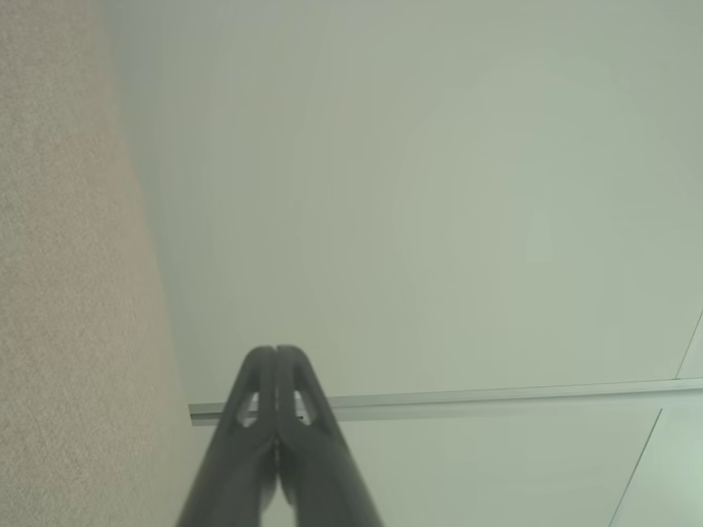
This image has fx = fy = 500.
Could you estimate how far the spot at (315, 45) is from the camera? 57.7 centimeters or so.
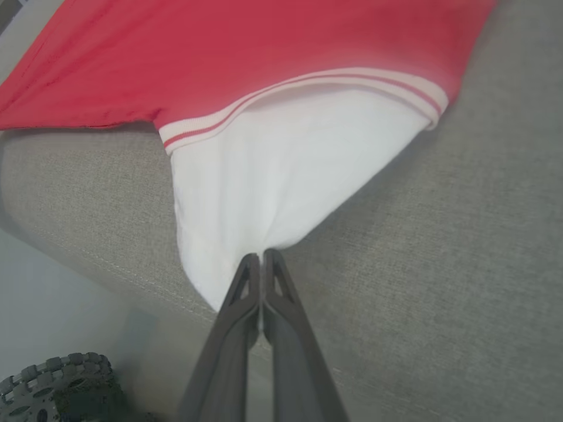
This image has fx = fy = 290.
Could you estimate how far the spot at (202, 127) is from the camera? 16.0 centimeters or so.
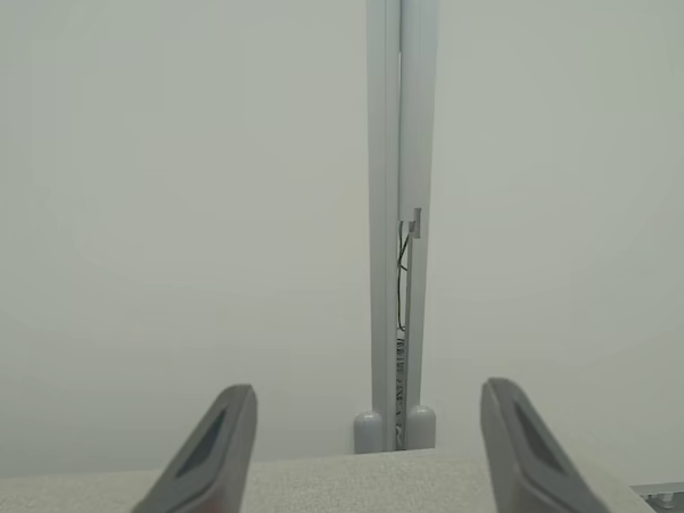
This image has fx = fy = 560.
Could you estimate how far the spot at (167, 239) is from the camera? 60.4 centimeters or so.
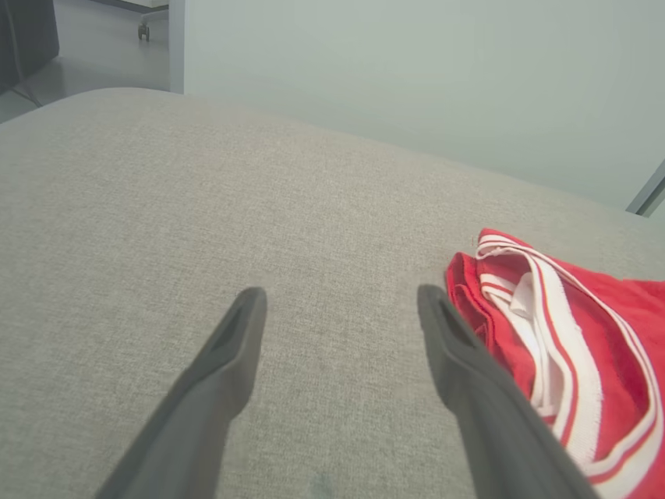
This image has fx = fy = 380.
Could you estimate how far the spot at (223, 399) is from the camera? 7.7 centimeters or so.
